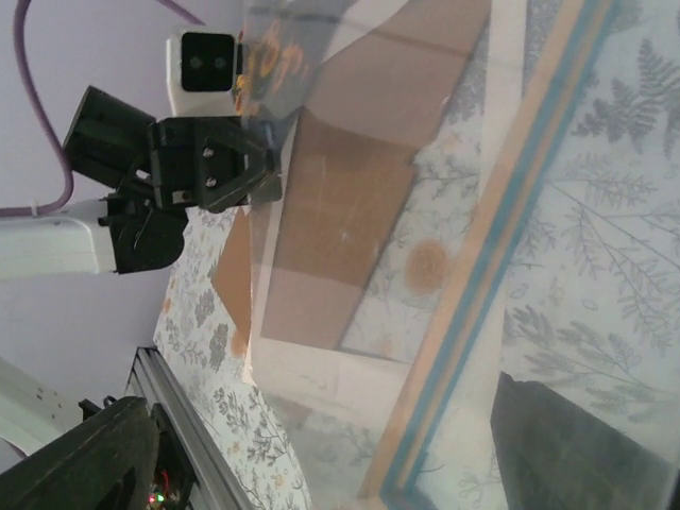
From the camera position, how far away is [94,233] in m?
0.387

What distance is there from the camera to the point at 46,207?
1.323 feet

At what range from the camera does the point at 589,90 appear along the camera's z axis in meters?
0.257

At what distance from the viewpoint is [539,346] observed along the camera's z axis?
0.246 metres

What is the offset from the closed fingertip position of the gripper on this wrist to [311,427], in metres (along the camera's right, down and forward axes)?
(-0.021, 0.110, 0.286)

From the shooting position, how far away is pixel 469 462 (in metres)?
0.261

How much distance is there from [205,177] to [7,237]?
190 millimetres

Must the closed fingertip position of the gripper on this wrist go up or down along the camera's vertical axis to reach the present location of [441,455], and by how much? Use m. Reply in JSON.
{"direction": "down", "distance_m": 0.086}

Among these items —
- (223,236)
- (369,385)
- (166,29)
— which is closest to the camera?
(369,385)

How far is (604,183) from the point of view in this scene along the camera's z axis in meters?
0.239

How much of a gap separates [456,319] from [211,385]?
0.392 meters

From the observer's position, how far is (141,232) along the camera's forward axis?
402 millimetres

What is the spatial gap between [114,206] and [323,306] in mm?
210

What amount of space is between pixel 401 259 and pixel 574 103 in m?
0.148

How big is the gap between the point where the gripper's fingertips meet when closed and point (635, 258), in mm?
191

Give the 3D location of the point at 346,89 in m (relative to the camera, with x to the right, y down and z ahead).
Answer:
(0.006, -0.165, 0.457)

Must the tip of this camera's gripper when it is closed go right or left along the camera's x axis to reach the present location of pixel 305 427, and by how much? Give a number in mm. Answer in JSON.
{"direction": "left", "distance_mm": 27}

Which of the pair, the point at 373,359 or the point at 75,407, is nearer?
the point at 373,359

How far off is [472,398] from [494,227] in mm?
103

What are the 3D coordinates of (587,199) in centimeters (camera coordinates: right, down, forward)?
(12.8, -2.9, 24.4)

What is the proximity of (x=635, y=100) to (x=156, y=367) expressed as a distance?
2.525ft

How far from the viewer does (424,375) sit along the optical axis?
27.6 centimetres

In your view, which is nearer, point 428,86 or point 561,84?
point 561,84

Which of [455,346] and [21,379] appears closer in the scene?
[455,346]

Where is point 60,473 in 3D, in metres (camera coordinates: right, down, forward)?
(-0.038, 0.029, 0.058)

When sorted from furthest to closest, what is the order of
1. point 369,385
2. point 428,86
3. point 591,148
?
point 428,86 > point 369,385 > point 591,148

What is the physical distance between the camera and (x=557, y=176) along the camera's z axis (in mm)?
261
